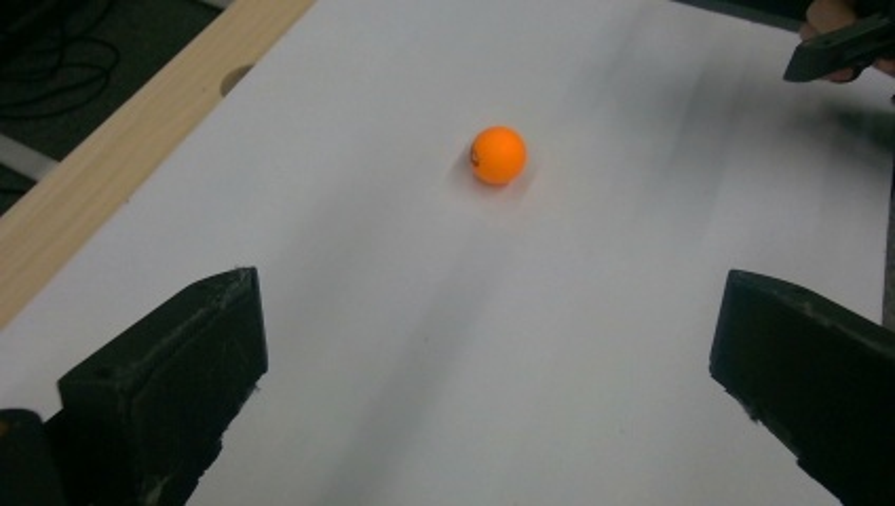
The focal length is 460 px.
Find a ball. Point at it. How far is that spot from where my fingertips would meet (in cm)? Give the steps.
Where the fingertips would meet: at (486, 283), depth ≈ 11.4 cm
Ball: at (499, 154), depth ≈ 31.2 cm
Forward = object depth - fingertip depth = 31.2 - 11.4 = 19.8 cm
Right of the fingertips ≈ 2.5 cm
Down from the fingertips ≈ -7.4 cm
Distance = √(forward² + right² + down²) = √(19.8² + 2.5² + (-7.4)²) = 21.3 cm
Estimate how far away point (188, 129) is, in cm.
39.9
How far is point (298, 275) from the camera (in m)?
0.316
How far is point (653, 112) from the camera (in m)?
0.374
